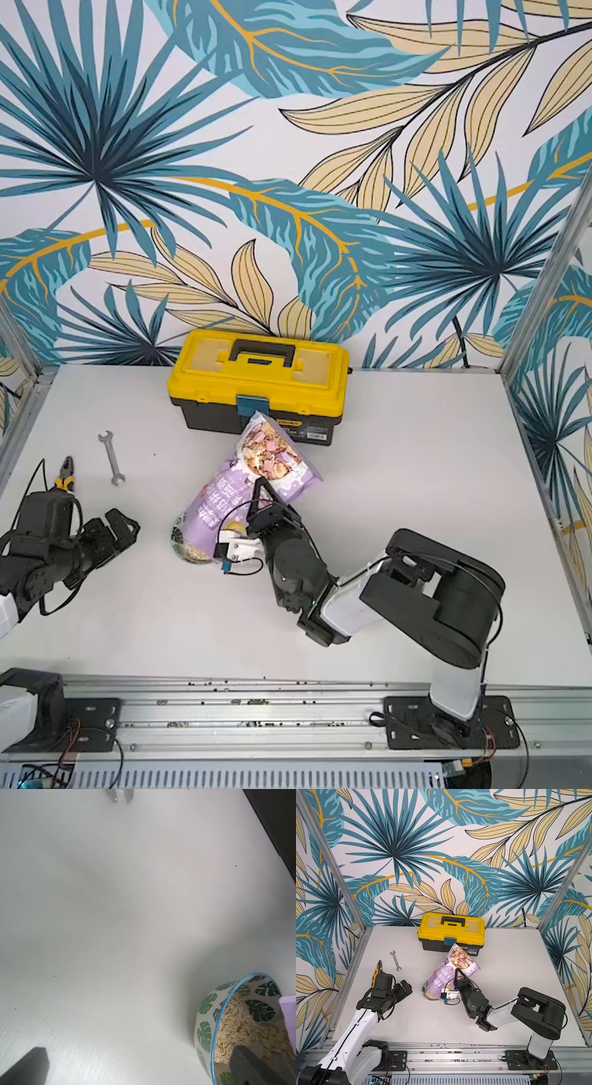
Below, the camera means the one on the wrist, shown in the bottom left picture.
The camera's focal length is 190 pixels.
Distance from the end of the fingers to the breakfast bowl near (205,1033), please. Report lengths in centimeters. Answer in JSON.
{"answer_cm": 10.6}
